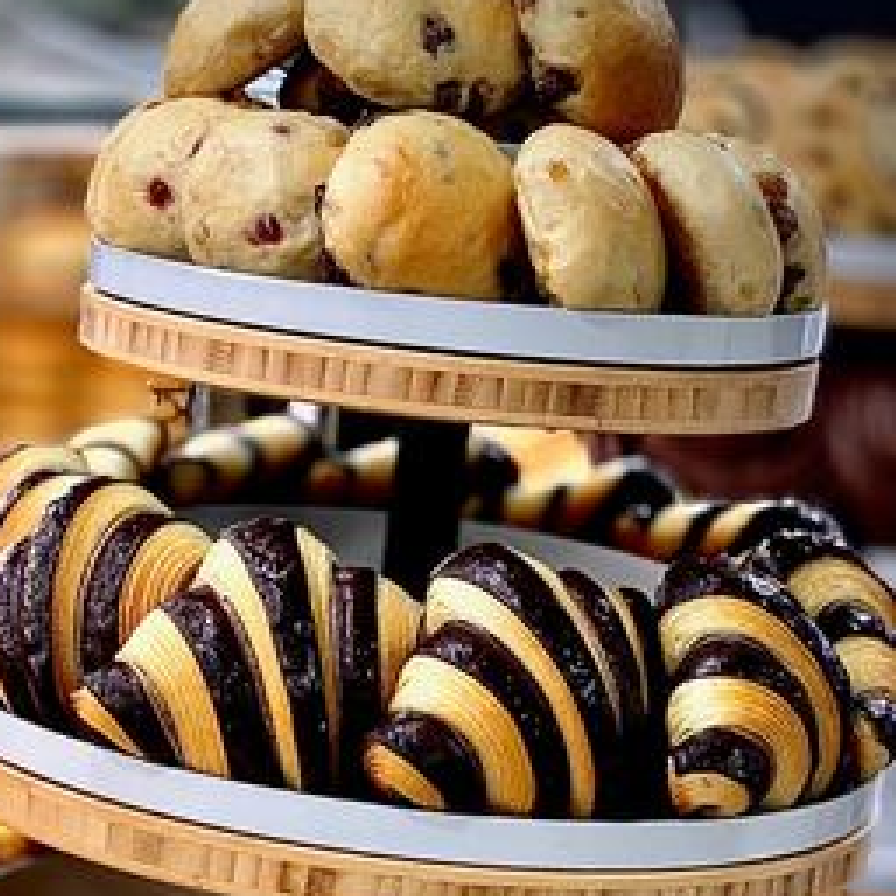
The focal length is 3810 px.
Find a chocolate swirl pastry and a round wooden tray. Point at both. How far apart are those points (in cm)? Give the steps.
Chocolate swirl pastry: at (257, 666), depth ≈ 120.4 cm
Round wooden tray: at (386, 838), depth ≈ 119.7 cm
Offset across the image ≈ 6.8 cm
Depth offset = 120.4 − 119.7 = 0.7 cm
Distance = √(offset across the image² + depth offset²) = √(6.8² + 0.7²) = 6.8 cm
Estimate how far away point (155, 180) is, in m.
1.26
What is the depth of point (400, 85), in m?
1.25
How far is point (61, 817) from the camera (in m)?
1.23
